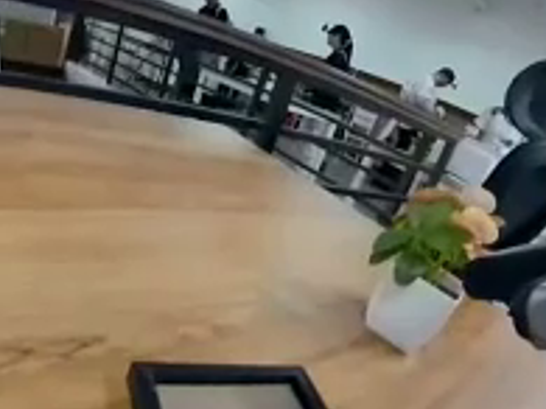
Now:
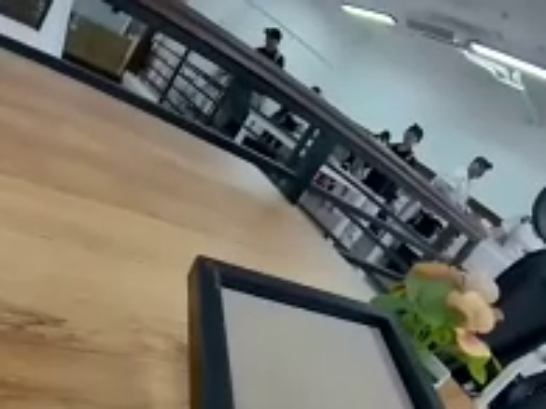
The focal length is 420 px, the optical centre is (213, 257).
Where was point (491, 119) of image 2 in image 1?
[438, 15]
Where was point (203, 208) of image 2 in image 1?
[190, 184]
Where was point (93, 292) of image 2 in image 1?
[121, 300]
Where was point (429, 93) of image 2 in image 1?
[371, 4]
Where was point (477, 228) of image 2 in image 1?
[453, 130]
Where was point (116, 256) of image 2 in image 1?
[128, 258]
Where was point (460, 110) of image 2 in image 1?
[405, 13]
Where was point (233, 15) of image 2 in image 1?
out of view
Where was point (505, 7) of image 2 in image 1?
out of view
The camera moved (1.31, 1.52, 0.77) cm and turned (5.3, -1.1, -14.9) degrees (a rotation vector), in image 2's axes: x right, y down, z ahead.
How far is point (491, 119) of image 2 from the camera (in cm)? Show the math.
In image 1: (438, 15)
Lens distortion: too large to triangulate
Estimated depth ≈ 454.1 cm
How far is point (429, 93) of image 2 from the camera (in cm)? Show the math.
In image 1: (371, 4)
Lens distortion: too large to triangulate
Estimated depth ≈ 503.1 cm
